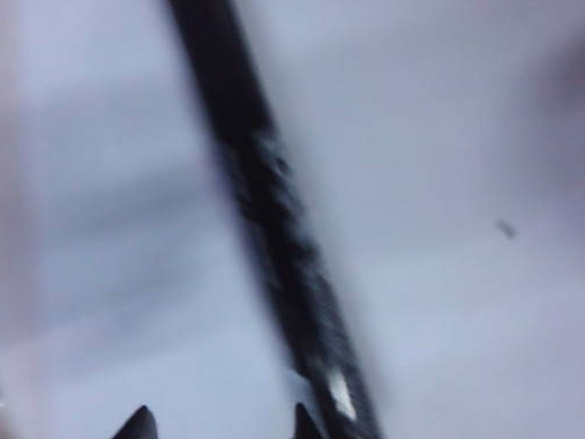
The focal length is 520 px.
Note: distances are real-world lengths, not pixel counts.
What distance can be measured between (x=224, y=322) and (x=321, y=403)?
0.034 meters

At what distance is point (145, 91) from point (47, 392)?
83 mm

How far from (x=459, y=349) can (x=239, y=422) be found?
0.069 metres

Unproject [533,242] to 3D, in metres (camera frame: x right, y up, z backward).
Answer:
(0.073, -0.007, -0.162)

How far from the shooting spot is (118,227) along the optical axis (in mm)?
137

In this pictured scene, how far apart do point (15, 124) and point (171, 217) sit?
4.4cm

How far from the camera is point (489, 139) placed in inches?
6.09

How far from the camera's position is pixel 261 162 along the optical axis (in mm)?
128

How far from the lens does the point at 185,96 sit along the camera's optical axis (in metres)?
0.136

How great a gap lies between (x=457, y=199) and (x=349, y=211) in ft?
0.108

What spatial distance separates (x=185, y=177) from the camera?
0.138 metres

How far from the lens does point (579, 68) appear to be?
15.7 cm

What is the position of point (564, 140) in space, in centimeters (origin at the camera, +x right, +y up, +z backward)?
(8.1, 2.4, -16.0)

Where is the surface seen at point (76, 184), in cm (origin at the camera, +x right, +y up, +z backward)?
(-5.5, 0.9, -13.3)

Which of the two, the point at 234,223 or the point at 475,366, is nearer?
the point at 234,223

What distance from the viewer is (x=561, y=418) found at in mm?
173

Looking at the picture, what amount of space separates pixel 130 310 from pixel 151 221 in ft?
0.081

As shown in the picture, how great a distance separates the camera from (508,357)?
16.6cm

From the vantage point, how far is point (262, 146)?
0.421 feet

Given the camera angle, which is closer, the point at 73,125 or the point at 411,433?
the point at 73,125

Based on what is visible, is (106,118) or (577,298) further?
(577,298)
